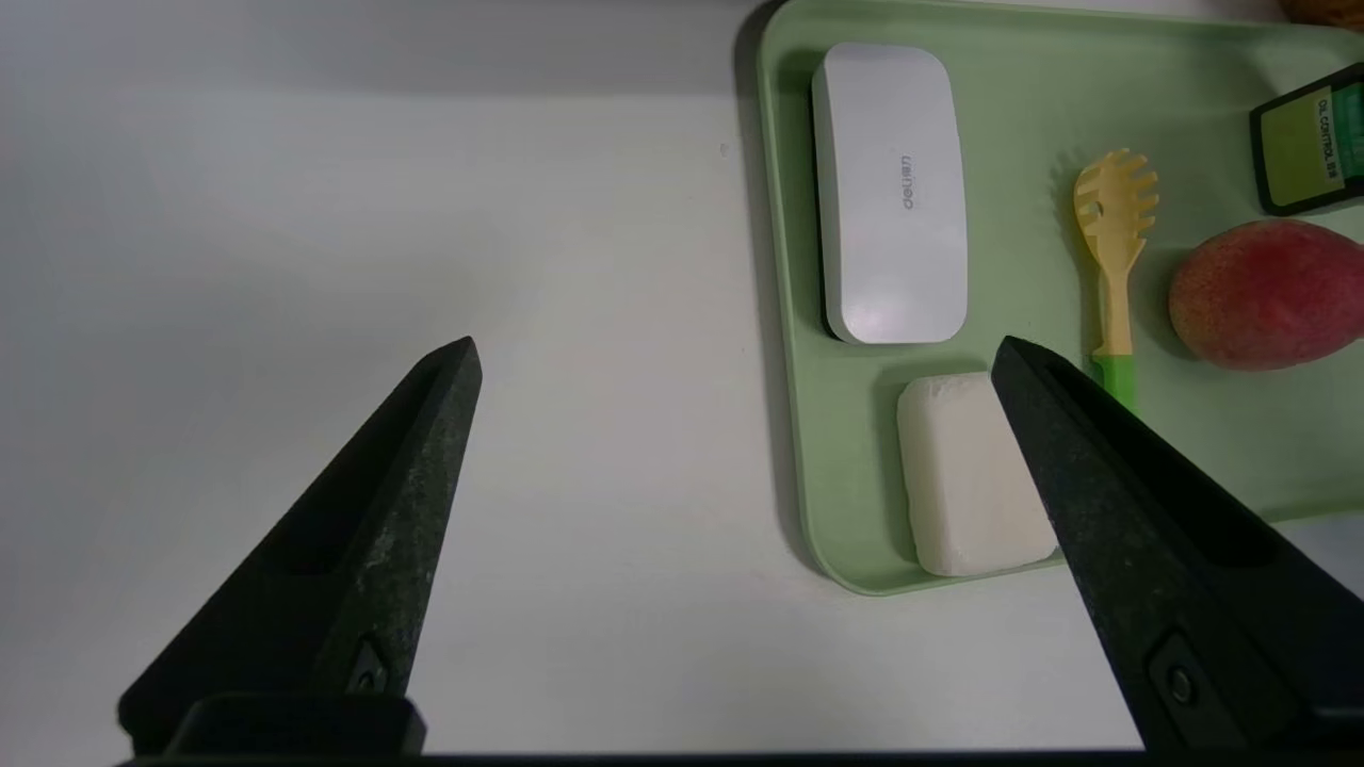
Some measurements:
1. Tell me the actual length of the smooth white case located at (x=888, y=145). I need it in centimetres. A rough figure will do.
13 centimetres
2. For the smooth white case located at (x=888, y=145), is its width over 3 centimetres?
yes
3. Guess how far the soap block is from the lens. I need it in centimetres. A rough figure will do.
29 centimetres
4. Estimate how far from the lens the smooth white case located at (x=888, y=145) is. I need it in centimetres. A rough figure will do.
29 centimetres
